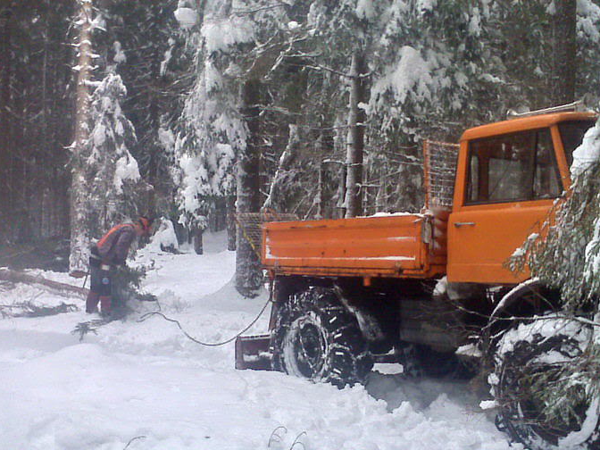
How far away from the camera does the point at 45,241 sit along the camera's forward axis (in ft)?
81.7

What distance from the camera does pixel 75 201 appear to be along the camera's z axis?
68.6 ft

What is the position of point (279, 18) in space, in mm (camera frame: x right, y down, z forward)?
(-387, -3957, 12995)

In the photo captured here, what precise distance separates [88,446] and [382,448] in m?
2.12

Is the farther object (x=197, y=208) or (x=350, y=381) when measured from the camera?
(x=197, y=208)

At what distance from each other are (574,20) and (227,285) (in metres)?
8.70

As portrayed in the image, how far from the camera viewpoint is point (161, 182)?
31.4 meters

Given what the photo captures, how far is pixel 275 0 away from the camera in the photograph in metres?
13.1

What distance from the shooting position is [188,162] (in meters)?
15.4

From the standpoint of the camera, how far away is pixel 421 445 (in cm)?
517

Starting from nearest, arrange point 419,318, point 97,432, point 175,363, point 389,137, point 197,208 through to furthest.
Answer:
point 97,432, point 419,318, point 175,363, point 389,137, point 197,208

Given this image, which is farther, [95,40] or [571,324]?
[95,40]

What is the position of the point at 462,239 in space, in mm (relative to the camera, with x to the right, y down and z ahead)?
(1474, 134, 6150)

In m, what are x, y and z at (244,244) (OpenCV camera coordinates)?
(-1.21, 0.42, 14.57)

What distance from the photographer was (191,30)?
1484 cm

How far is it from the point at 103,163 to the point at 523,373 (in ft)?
63.1

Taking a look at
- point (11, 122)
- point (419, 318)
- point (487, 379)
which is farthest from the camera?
point (11, 122)

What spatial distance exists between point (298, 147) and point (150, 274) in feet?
27.4

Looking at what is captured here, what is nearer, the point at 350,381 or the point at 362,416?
the point at 362,416

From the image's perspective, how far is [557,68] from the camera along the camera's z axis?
437 inches

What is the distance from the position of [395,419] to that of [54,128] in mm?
29014

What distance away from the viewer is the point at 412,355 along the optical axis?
7.67m

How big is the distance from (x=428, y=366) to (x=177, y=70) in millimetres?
18253
